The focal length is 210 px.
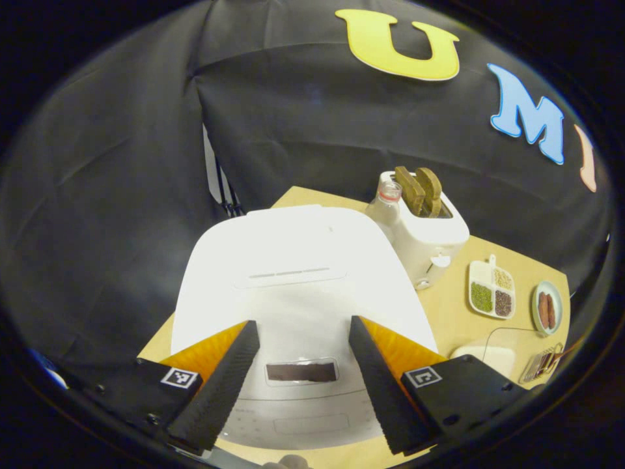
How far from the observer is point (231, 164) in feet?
2.441

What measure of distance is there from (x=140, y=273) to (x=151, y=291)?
11.4 cm

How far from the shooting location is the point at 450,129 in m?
0.421

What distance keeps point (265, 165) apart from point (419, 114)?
54.3 centimetres

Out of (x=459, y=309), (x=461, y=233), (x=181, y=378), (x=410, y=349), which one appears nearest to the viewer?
(x=181, y=378)

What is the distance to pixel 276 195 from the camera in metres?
0.779

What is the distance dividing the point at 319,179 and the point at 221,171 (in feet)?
1.561

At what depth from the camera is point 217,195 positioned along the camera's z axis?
2.989ft

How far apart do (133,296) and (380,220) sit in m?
0.906

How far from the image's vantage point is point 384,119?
480 millimetres

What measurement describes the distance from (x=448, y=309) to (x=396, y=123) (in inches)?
21.82

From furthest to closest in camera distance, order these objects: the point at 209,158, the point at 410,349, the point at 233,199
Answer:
1. the point at 233,199
2. the point at 209,158
3. the point at 410,349

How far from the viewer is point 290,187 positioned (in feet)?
2.402

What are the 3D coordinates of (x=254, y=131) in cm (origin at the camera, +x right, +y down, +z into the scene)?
(-19.1, -40.0, 60.8)

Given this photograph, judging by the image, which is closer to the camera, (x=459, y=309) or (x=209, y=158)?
(x=459, y=309)

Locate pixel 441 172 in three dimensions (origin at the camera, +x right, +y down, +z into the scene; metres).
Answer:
(0.398, -0.215, 0.524)

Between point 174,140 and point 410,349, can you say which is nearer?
point 410,349

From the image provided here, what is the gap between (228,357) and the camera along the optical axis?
0.094 m

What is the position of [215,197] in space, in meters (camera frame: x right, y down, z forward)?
(-0.456, -0.203, 0.889)

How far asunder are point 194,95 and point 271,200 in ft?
1.909

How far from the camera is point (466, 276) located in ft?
1.354

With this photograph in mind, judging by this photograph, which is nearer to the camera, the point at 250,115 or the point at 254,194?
the point at 250,115

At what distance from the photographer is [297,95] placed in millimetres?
492
